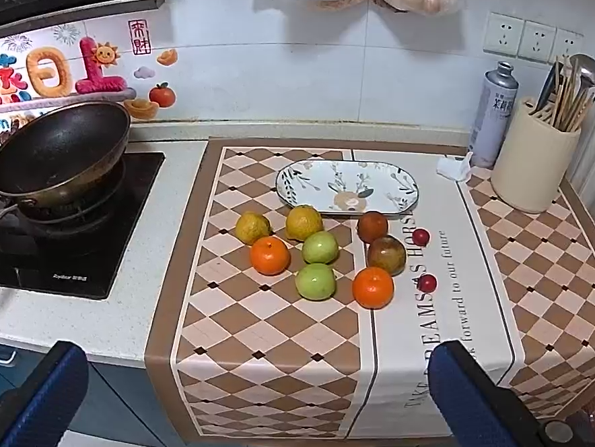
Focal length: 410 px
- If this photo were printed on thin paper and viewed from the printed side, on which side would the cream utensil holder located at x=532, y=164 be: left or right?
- Right.
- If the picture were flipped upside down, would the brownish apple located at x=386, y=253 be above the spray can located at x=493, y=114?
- Yes.
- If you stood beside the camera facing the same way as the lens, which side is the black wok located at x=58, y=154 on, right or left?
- Left.
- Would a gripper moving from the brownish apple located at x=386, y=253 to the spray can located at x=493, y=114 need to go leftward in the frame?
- No.
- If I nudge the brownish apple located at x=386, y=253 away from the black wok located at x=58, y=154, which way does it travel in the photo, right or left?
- Right.
